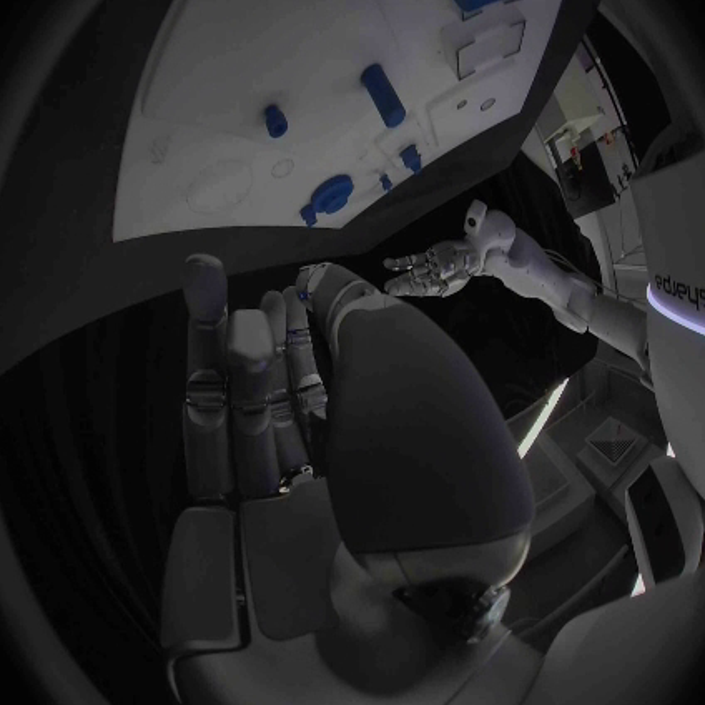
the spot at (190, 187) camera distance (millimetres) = 122
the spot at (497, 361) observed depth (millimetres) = 1033
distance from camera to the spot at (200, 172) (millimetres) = 117
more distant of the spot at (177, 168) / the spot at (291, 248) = spot at (291, 248)
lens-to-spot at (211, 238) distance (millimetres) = 207
